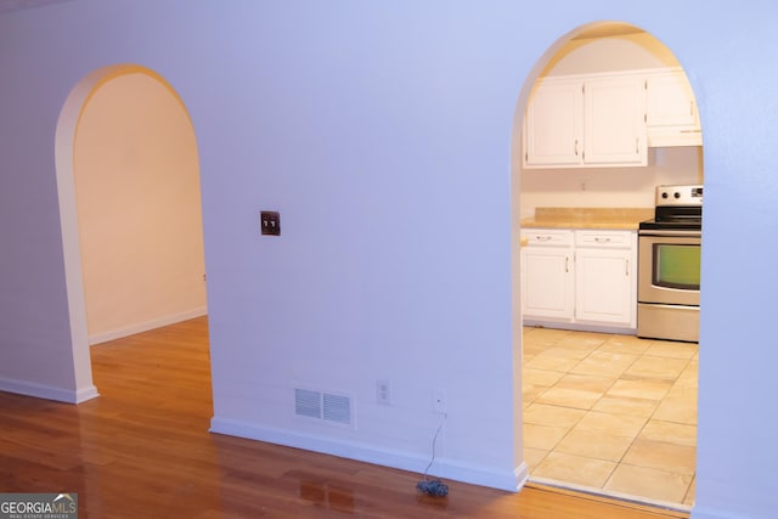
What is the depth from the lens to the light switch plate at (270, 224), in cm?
382.0
